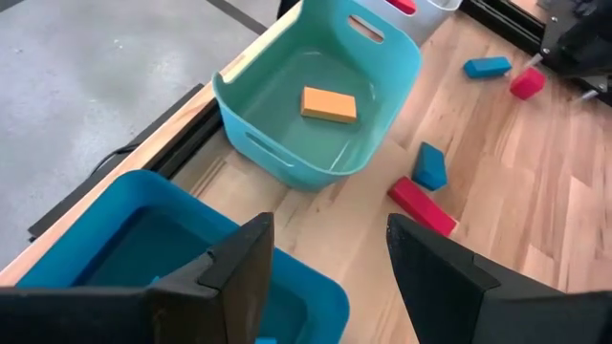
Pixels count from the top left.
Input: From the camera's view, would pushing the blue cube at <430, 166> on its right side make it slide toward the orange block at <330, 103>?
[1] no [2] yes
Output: 2
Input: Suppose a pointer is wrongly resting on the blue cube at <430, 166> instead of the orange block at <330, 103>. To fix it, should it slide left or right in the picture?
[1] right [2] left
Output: 2
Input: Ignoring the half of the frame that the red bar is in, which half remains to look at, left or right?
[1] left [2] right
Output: 1
